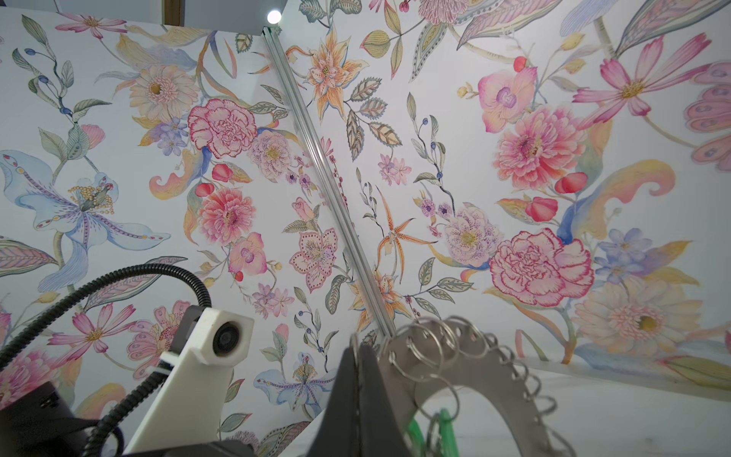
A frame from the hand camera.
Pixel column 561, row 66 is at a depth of 0.346 meters.
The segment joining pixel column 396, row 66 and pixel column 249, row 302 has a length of 0.590 meters.
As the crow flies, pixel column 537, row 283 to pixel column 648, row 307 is 0.127 meters.
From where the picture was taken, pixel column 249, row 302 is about 0.601 meters away.
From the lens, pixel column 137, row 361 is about 0.475 meters away.
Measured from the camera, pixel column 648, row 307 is 0.352 meters away.
